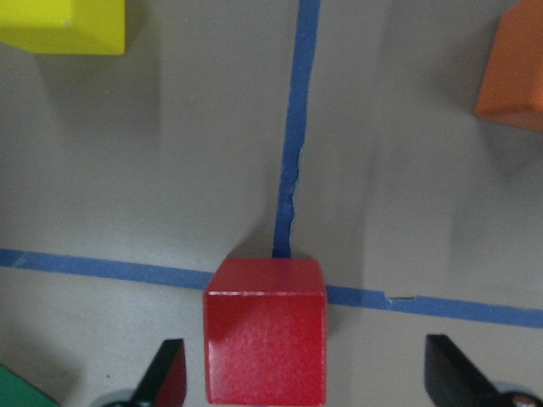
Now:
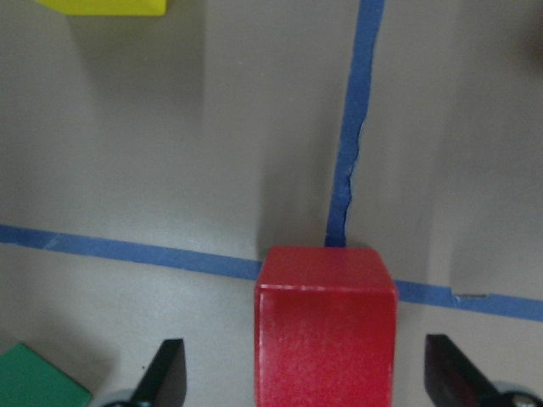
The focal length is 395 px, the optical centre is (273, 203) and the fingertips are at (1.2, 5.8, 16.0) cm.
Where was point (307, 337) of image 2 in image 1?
[250, 336]
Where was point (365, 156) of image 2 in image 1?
[304, 177]
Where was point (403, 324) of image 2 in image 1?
[344, 325]
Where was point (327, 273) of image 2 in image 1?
[268, 280]
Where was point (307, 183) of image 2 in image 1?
[255, 202]
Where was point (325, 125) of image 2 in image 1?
[268, 150]
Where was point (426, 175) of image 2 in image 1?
[357, 194]
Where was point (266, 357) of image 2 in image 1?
[215, 356]
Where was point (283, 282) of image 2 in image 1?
[229, 289]
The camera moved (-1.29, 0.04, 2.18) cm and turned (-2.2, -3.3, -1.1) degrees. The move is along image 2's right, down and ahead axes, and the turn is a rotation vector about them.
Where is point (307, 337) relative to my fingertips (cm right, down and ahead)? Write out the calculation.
Same point in image 1: (250, 336)
Lens distortion: small
With the camera's turn undone = (250, 336) rotated by (2.2, 3.3, 1.1) degrees = (271, 319)
Disparity in x = 271 − 307 = -36 px
Pixels from centre = 271 − 273 = -2 px
Depth = (focal length × move right − pixels from centre × move ahead) / disparity = (395 × (-1.29) − (-2) × 2.18) / (-36) = (-509.55 − (-4.36)) / (-36) = -505.19 / (-36) = 14.0 cm
Right of the camera = (x − centre x) × depth / focal length = (307 − 273) × 14.0 / 395 = 1.2 cm
Down from the camera = (y − centre y) × depth / focal length = (337 − 203) × 14.0 / 395 = 4.7 cm
Offset = (right, down, depth) − fingertips = (1.2, 4.7, 14.0) − (1.2, 5.8, 16.0) = (0.0, -1.1, -2.0) cm
Between the fingers? maybe
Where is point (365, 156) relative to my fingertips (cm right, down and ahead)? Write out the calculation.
Same point in image 1: (304, 177)
Lens distortion: small
With the camera's turn undone = (304, 177) rotated by (2.2, 3.3, 1.1) degrees = (328, 162)
Disparity in x = 328 − 365 = -37 px
Pixels from centre = 328 − 273 = 55 px
Depth = (focal length × move right − pixels from centre × move ahead) / disparity = (395 × (-1.29) − 55 × 2.18) / (-37) = (-509.55 − 119.9) / (-37) = -629.45 / (-37) = 17.0 cm
Right of the camera = (x − centre x) × depth / focal length = (365 − 273) × 17.0 / 395 = 4.0 cm
Down from the camera = (y − centre y) × depth / focal length = (156 − 203) × 17.0 / 395 = -2.0 cm
Offset = (right, down, depth) − fingertips = (4.0, -2.0, 17.0) − (1.2, 5.8, 16.0) = (2.8, -7.8, 1.0) cm
Between the fingers? no
